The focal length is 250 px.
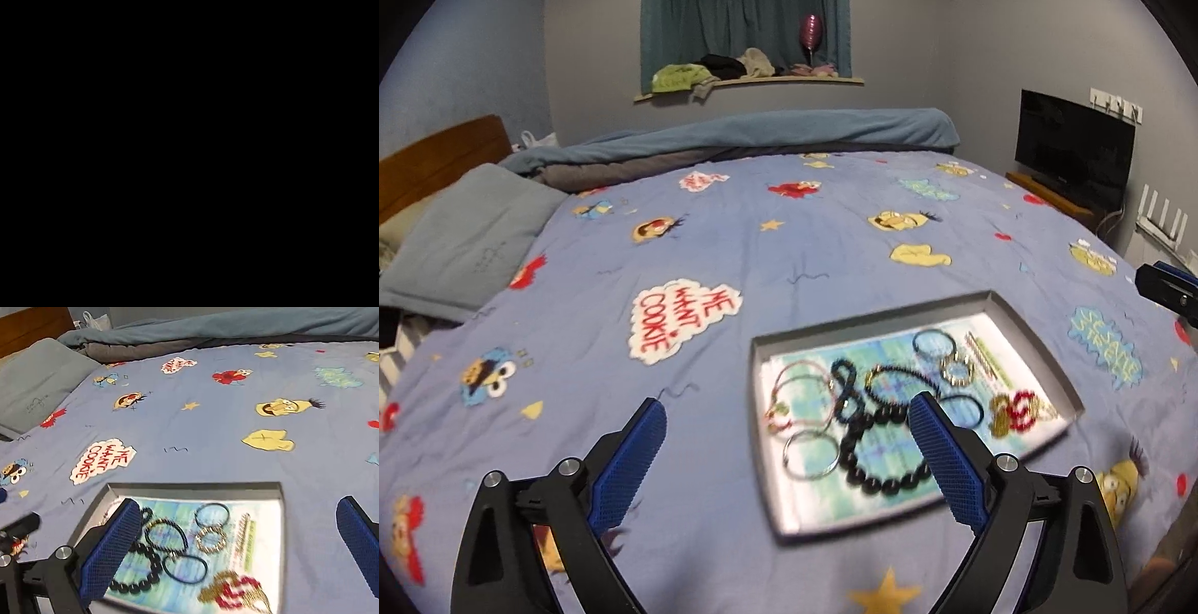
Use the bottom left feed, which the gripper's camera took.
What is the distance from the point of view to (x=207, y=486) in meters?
0.352

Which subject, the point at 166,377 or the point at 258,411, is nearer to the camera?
the point at 258,411

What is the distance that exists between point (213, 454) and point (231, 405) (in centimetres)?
19.0

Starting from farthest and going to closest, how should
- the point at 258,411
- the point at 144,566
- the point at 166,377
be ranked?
the point at 166,377
the point at 258,411
the point at 144,566

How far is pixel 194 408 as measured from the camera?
624 millimetres

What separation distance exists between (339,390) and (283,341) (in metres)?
0.574

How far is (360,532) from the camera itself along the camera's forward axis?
7.7cm

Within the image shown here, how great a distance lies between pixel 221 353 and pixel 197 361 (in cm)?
12.2

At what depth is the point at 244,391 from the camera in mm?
641

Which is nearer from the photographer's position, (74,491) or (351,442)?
(351,442)

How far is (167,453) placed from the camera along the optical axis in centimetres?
49.3

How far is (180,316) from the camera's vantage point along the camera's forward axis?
2039 mm

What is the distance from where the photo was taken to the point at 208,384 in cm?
73.6

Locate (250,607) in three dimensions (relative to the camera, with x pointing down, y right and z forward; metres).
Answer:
(0.159, 0.056, 0.221)

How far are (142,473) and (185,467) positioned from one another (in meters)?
0.085

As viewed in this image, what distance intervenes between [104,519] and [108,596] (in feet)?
0.470

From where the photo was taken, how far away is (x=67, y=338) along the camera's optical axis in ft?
4.153

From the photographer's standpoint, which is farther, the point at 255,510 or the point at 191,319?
the point at 191,319

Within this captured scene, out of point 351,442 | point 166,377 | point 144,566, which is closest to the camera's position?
point 144,566

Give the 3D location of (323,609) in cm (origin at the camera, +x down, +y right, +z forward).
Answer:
(16.1, 12.7, 19.1)

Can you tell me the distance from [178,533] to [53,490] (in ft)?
1.065

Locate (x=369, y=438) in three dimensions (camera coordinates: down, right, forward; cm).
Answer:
(-3.5, 33.0, 36.3)

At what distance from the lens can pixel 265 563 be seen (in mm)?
259
